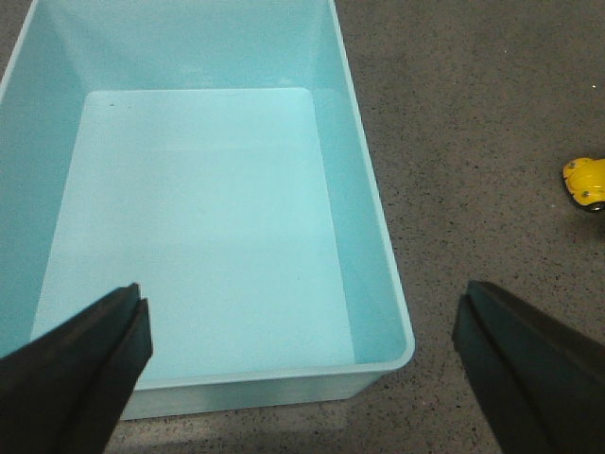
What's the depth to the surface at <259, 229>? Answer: 373 mm.
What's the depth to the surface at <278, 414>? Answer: 298 mm.
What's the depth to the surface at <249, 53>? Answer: 429 mm.
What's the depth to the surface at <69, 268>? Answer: 343 mm.
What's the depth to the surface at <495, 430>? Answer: 90 mm.
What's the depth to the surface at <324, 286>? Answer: 349 mm.
